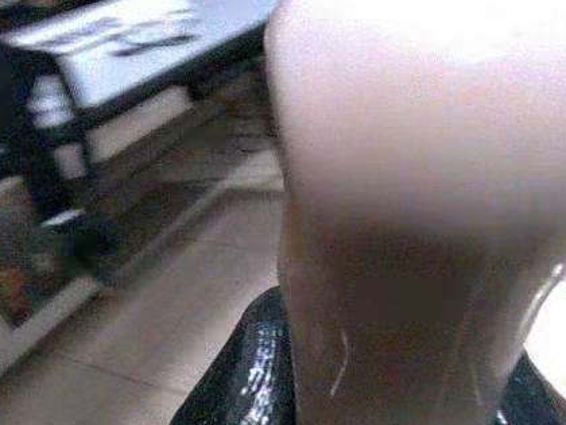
Operator: which one is more distant point column 192, row 33 or point column 249, row 356
Robot: In terms of distance to the camera, between point column 192, row 33 and point column 249, row 356 the larger belongs to point column 192, row 33.
Operator: What distance separates point column 189, row 24 from point column 192, row 33? (Unit: centimetres)
Robot: The Euclidean distance from point column 189, row 24 to point column 192, row 33 measures 7.3 cm.
Operator: Point column 202, row 417: more than 8 cm from the lens or not?
Robot: no
Operator: Point column 189, row 24 is how far from the camera? (Unit: centimetres)
Robot: The depth of point column 189, row 24 is 91.1 cm.
